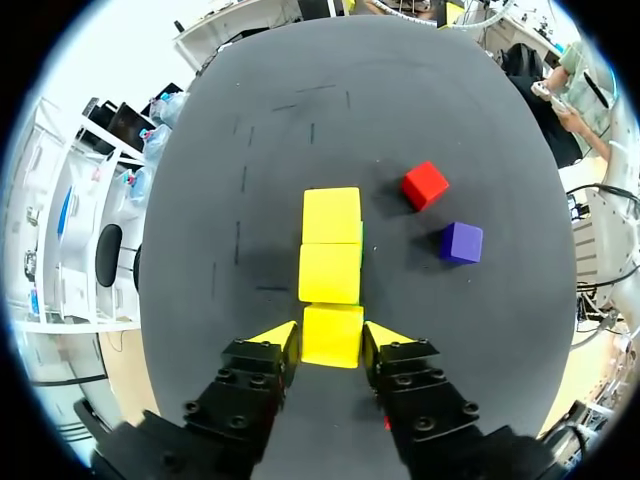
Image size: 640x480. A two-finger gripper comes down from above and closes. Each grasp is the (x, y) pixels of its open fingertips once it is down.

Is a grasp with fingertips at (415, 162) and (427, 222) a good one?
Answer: Yes

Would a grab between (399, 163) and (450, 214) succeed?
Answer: Yes

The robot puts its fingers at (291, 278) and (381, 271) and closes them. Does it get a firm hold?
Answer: Yes

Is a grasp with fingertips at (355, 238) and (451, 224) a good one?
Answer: No

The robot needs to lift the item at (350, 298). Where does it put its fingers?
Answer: [[297, 254], [377, 256]]

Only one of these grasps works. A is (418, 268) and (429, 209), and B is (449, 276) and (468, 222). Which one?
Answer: B

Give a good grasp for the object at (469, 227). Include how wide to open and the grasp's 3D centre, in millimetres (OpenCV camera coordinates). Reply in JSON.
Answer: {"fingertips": [[422, 273], [482, 221]], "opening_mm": 87, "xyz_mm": [119, 1, 173]}

